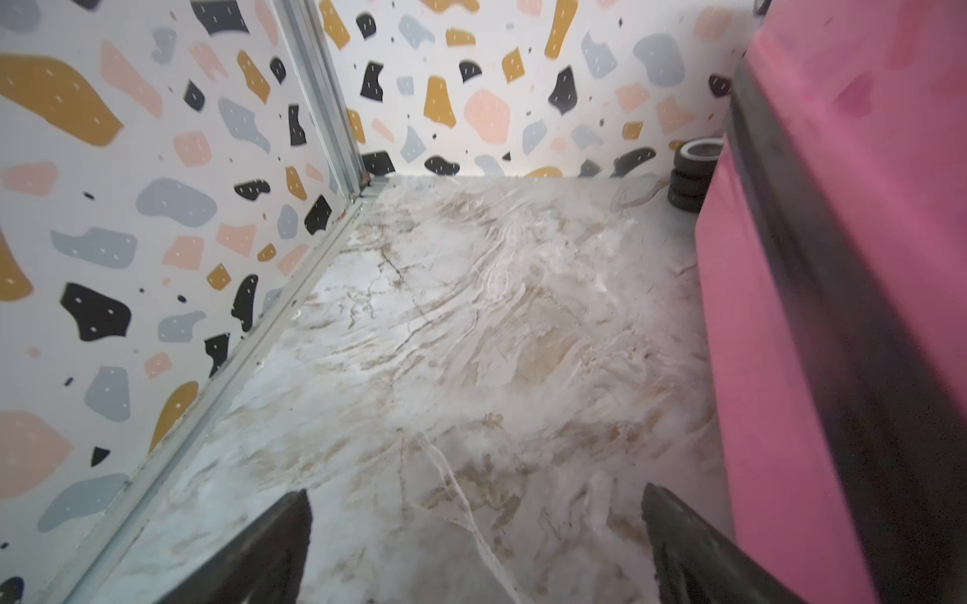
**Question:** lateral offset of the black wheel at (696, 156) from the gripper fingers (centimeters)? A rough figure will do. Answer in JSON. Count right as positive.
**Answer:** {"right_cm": 20}

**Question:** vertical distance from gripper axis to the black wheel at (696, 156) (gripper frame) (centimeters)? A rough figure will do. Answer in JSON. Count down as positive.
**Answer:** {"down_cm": -7}

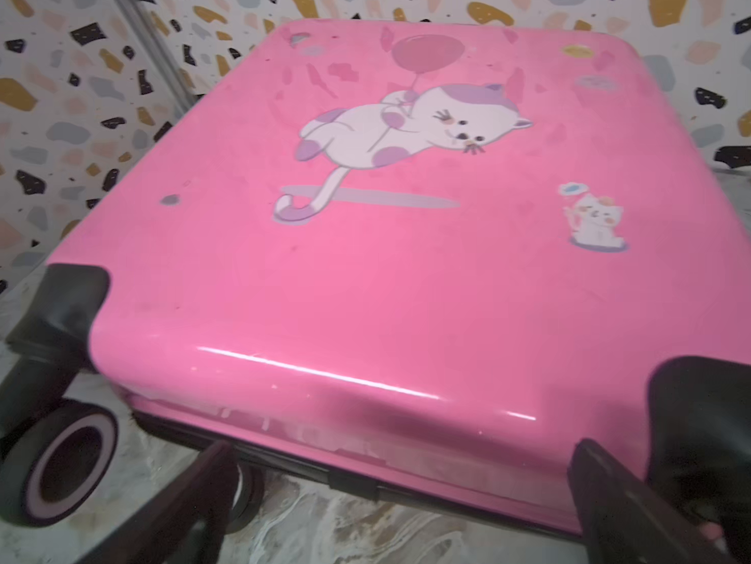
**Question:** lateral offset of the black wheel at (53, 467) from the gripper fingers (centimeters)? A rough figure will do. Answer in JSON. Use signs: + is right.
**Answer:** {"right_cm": -17}

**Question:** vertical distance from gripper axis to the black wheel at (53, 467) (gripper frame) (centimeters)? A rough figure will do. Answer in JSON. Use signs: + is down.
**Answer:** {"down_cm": 7}

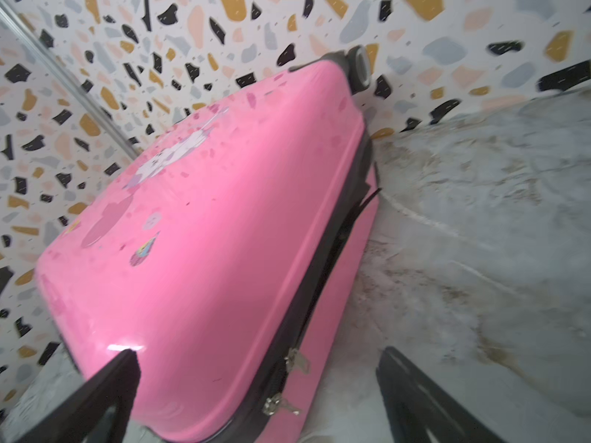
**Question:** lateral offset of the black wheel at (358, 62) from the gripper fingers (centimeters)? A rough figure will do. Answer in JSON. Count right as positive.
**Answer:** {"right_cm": 13}

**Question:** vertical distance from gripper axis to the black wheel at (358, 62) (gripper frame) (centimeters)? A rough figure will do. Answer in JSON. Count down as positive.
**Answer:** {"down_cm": -12}

